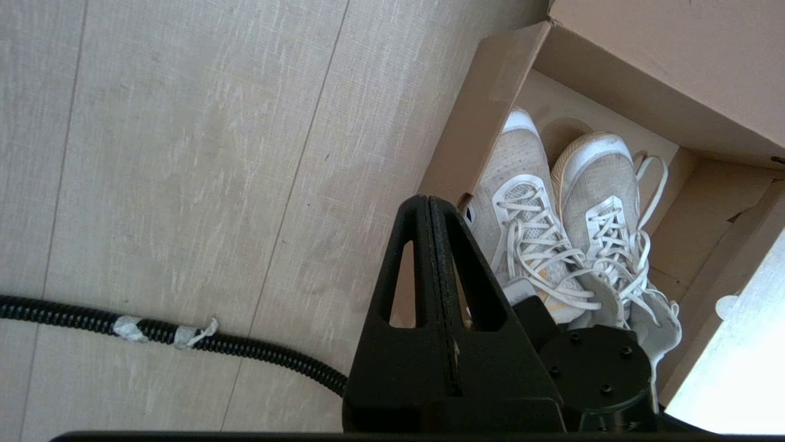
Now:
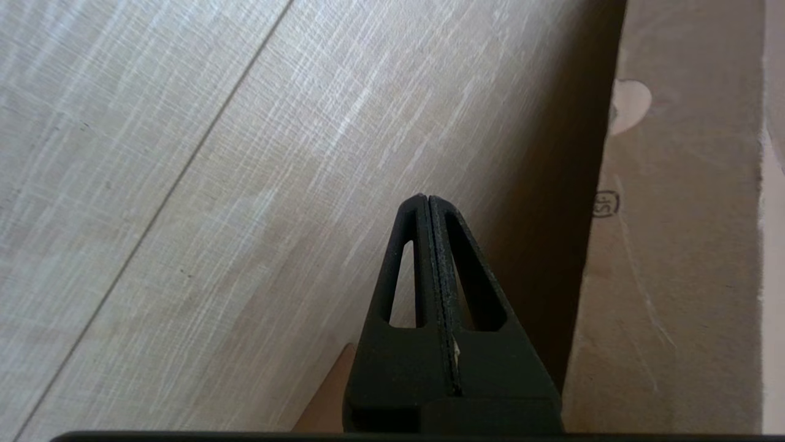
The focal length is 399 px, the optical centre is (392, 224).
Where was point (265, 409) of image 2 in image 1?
[416, 165]
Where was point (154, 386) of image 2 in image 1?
[368, 149]
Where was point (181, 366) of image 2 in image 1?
[377, 141]
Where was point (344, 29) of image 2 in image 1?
out of view
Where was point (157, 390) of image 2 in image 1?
[369, 151]
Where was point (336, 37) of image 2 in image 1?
out of view
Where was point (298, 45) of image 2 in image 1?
out of view
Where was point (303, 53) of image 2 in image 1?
out of view
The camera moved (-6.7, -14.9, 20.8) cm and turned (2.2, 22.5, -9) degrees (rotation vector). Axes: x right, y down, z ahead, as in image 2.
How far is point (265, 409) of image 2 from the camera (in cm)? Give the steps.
Match in image 1: (416, 165)
Lens distortion: small
Corrected for the turn = (416, 165) rotated by (-2.2, -22.5, 9) degrees = (264, 170)
Shift in y = 170 - 409 = -239 px
Pixels from centre = 170 - 224 = -54 px
Depth = (focal length * move down - pixels from centre * move ahead) / shift = (399 * (-14.9) - (-54) * 20.8) / (-239) = (-5945.1 - (-1123.2)) / (-239) = -4821.9 / (-239) = 20.2 cm
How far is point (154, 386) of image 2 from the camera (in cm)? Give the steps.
Match in image 1: (368, 149)
Lens distortion: small
Corrected for the turn = (368, 149) rotated by (-2.2, -22.5, 9) degrees = (212, 142)
Shift in y = 142 - 386 = -244 px
Pixels from centre = 142 - 224 = -82 px
Depth = (focal length * move down - pixels from centre * move ahead) / shift = (399 * (-14.9) - (-82) * 20.8) / (-244) = (-5945.1 - (-1705.6)) / (-244) = -4239.5 / (-244) = 17.4 cm
